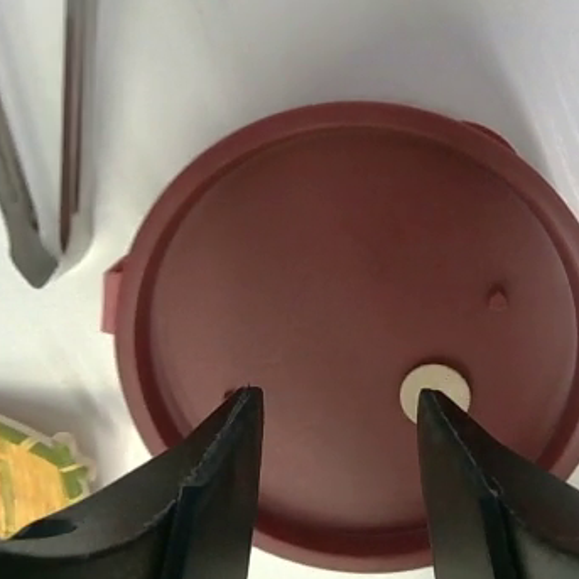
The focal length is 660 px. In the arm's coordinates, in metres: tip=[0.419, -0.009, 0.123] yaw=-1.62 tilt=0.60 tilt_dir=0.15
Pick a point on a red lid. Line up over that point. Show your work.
Red lid: at (348, 243)
Going straight down, the gripper lands at: (361, 340)
Error right in the image ≈ -0.003 m
Error up in the image ≈ 0.029 m
Image right, in the arm's axes = (cos(yaw), sin(yaw)) = (cos(-1.62), sin(-1.62)) = (-0.049, -0.999)
Image up, in the arm's axes = (-sin(yaw), cos(yaw)) = (0.999, -0.049)
Move = error right × image right + error up × image up = -0.003 × (-0.049, -0.999) + 0.029 × (0.999, -0.049) = (0.029, 0.002) m
New position = tip + move = (0.419, -0.009) + (0.029, 0.002) = (0.448, -0.007) m
Distance to move = √(0.029² + 0.002²) = 0.029 m
Lined up before the move (within 0.02 m)? 0.029 ≥ 0.02, so no
